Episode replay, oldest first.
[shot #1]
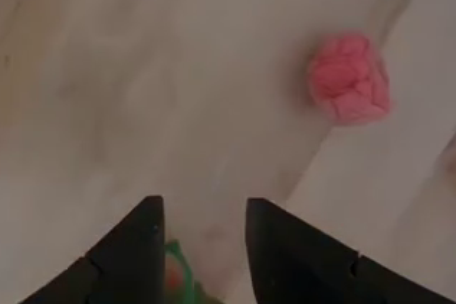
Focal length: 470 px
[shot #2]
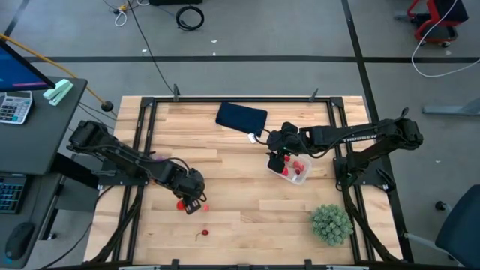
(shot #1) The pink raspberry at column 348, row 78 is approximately 2.7 cm in width.
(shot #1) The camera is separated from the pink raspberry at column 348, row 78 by 14.4 cm.
